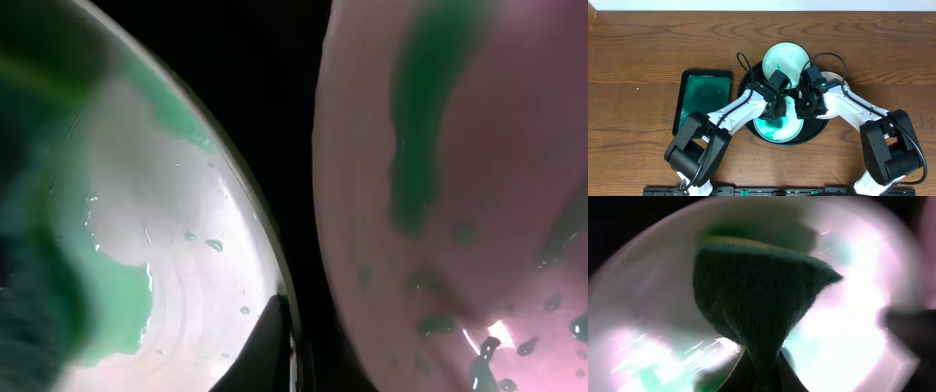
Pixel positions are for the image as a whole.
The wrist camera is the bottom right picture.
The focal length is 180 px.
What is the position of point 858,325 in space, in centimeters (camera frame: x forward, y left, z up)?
(12.2, -6.6, -2.2)

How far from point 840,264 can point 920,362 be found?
0.228 feet

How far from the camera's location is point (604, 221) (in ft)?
0.238

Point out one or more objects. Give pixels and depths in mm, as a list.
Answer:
- dark green sponge (762, 299): 82 mm
- plate (849, 321): 119 mm

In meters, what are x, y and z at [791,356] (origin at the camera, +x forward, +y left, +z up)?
(0.117, -0.019, -0.041)

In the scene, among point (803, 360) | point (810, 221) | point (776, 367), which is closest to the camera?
point (776, 367)

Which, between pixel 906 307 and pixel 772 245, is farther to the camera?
pixel 906 307

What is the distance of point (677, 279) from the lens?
8.7cm

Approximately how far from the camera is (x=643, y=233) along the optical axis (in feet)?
0.252

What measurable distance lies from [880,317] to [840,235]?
0.066 meters

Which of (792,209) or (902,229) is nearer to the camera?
(792,209)

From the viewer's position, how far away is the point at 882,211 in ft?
0.335

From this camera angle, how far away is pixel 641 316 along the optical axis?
0.088 meters

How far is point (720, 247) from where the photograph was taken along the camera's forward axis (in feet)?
0.277

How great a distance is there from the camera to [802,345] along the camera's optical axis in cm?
11.6

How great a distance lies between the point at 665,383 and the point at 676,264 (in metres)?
0.071

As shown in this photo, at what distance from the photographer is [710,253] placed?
85 mm

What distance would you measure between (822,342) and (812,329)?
14 millimetres
